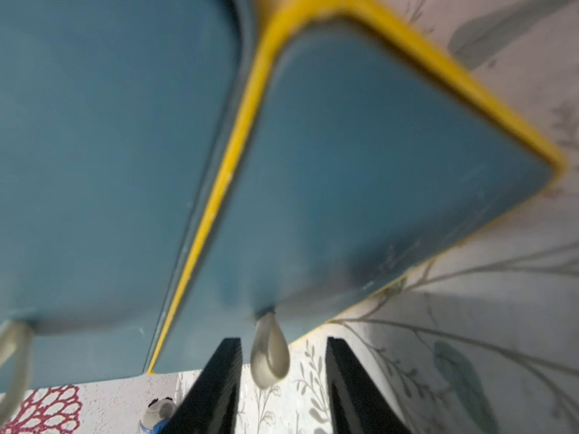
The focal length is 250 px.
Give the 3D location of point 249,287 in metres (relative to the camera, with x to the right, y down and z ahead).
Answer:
(-0.012, 0.020, 0.074)

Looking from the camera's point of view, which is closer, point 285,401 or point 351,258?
point 351,258

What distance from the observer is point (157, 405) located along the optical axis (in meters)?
0.431

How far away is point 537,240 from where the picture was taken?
0.210 feet

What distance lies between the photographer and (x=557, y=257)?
61 mm

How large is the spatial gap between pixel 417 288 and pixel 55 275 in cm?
10.3

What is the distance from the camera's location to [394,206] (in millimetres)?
55

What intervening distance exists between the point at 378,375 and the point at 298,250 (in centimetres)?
7.0

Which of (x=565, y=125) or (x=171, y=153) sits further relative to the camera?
(x=565, y=125)

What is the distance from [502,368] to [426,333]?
20 mm

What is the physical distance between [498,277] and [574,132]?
0.037 m

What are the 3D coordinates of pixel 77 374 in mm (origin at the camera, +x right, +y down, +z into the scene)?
(-100, 69, 113)

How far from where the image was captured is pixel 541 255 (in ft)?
0.207

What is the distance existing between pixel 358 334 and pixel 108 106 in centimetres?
11.4

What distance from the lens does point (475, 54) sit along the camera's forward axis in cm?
8.3

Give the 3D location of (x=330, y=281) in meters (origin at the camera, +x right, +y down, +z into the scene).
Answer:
(0.014, 0.020, 0.083)

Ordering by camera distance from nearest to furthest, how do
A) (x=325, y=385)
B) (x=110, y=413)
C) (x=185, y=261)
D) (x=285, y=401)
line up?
(x=185, y=261)
(x=325, y=385)
(x=285, y=401)
(x=110, y=413)

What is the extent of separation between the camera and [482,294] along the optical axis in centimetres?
7.3

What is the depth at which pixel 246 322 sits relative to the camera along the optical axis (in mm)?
100

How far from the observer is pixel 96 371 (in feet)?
0.383

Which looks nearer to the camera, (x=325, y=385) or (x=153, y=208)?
(x=153, y=208)

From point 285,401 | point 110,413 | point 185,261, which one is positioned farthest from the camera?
point 110,413
